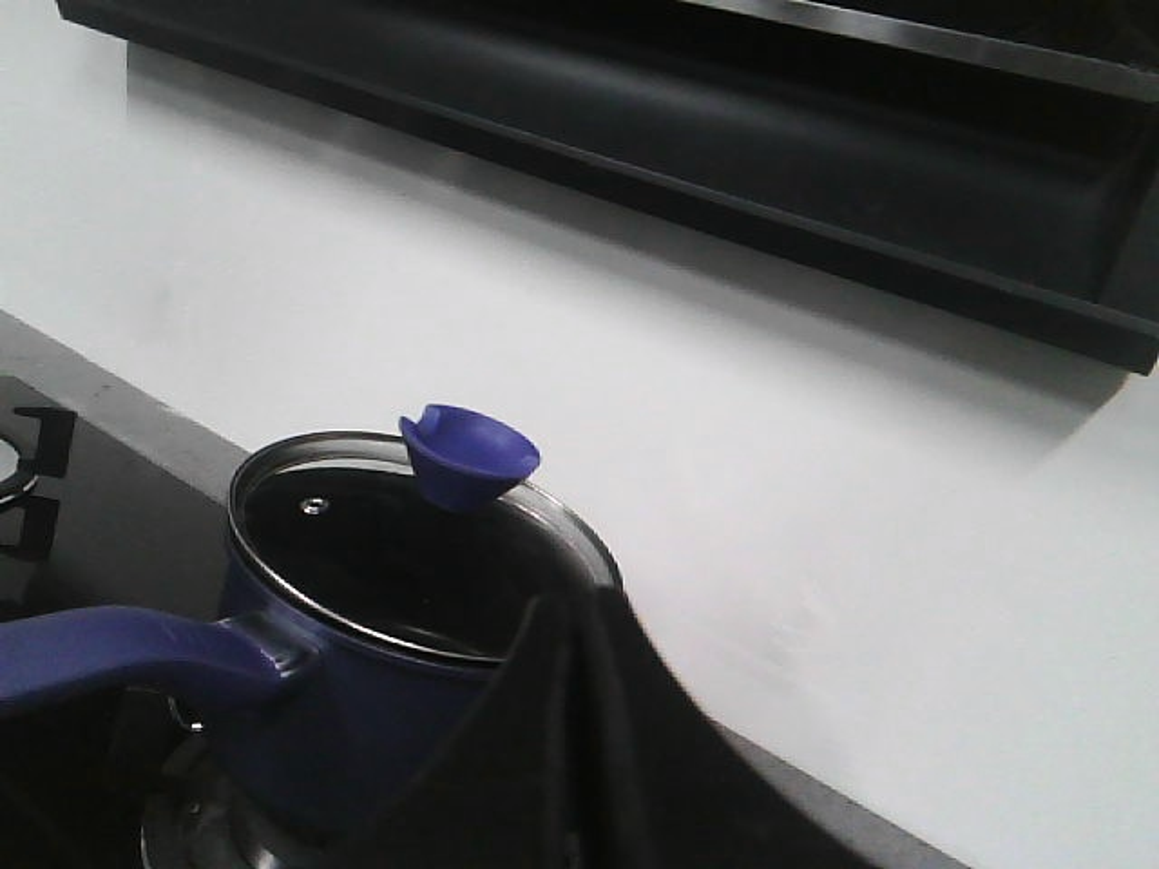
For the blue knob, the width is 4.8 centimeters.
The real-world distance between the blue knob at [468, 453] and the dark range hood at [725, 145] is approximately 26.3 centimeters.
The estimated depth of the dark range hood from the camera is 52.9 centimeters.
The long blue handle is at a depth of 24.7 centimeters.
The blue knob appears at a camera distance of 39.1 centimeters.
